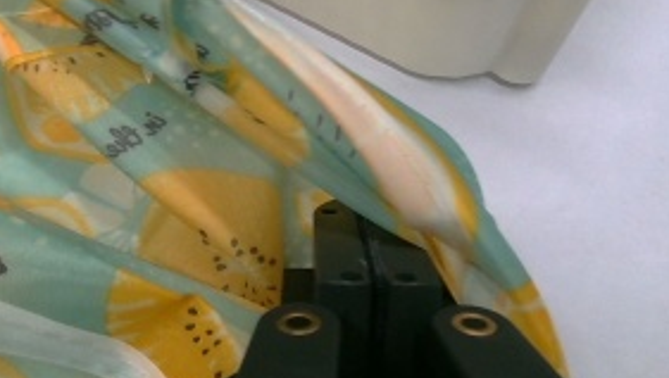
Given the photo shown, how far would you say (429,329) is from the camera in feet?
0.227

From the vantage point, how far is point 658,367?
106 mm

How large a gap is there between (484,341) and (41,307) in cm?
7.0

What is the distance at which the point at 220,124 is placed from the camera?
104 mm

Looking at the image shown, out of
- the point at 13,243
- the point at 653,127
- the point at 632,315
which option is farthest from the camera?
the point at 653,127

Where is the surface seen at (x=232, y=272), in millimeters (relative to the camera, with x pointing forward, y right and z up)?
(91, -18, -15)

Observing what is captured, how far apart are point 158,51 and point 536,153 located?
92mm

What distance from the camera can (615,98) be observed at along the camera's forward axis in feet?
0.465

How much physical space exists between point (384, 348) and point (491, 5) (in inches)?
3.11

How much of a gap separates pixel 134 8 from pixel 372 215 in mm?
64

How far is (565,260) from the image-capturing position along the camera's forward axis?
117 mm

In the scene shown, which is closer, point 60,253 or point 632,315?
point 60,253

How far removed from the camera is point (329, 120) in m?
0.095

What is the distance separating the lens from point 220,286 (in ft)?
0.294

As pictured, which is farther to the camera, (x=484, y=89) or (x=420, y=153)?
(x=484, y=89)

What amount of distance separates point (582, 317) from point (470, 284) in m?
0.035

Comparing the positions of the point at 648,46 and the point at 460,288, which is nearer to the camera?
the point at 460,288

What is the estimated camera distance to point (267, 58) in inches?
3.88

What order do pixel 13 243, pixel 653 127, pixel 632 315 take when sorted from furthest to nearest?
pixel 653 127 > pixel 632 315 > pixel 13 243

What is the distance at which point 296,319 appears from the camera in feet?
0.225

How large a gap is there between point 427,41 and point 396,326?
0.079 m

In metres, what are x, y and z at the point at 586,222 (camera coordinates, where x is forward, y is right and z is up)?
(0.122, 0.058, -0.008)

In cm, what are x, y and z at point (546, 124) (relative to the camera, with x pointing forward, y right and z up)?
(13.6, 5.4, 1.6)
